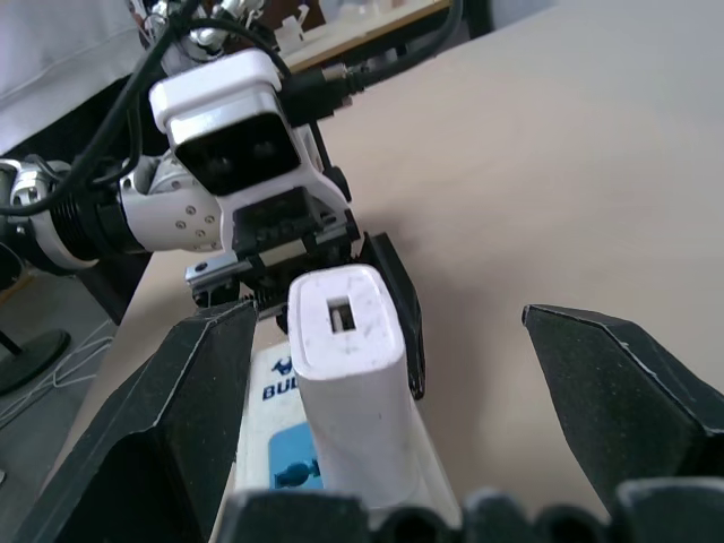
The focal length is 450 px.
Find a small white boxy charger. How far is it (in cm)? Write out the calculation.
Pixel: (345, 334)
Edge pixels: (331, 268), (379, 507)
Apparent size = sqrt((379 - 331)**2 + (507 - 268)**2) = 244 px
Actual size ~ 6.2 cm
Distance from the camera = focal length * actual size / apparent size = 450 * 6.2 / 244 = 11.4 cm
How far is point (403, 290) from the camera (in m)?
0.17
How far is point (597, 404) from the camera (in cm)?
7.7
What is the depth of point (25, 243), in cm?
26.3
